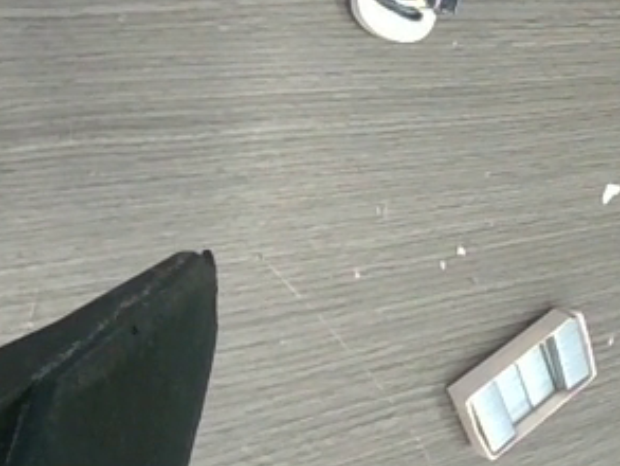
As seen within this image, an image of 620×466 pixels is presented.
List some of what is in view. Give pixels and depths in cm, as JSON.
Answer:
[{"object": "small tray", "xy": [523, 382], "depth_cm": 34.1}]

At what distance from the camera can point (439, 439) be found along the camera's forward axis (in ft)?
1.115

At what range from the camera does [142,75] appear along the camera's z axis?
0.268 meters

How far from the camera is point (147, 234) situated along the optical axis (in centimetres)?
27.8

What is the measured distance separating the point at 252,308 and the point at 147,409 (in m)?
0.175

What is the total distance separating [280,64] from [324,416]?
0.119 meters

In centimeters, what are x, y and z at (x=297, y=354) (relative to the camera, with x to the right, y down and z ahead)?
(-0.3, 3.9, 30.8)

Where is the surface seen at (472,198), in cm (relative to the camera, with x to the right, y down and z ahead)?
(5.9, -1.3, 32.6)

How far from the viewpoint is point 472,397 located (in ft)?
1.073

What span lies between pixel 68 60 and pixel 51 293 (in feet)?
0.212

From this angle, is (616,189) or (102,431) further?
(616,189)

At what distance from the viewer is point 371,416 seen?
0.325 m

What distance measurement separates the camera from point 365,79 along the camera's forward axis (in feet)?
0.979

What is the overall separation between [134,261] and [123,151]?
32mm

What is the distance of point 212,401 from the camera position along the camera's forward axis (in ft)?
0.977

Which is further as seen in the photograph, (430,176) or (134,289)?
(430,176)

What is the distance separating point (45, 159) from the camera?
26.2 cm
